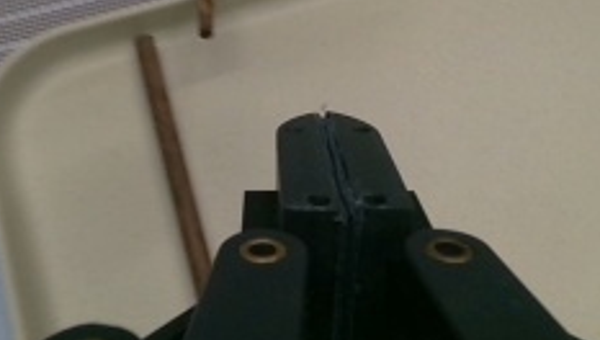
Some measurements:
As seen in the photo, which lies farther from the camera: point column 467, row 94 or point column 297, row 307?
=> Point column 467, row 94 is farther.
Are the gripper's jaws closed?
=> Yes, the two jaws are pressed together.
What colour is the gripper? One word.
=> Black
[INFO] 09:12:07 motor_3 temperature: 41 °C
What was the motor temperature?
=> The motor temperature was 41 °C.
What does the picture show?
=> A closed black gripper is over a cream tray with a long brown stick on the left and the end of another at the top.
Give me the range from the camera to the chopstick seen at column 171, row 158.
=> The camera is 16.9 centimeters from the chopstick seen at column 171, row 158.
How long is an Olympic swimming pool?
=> An Olympic swimming pool is 50 metres long.
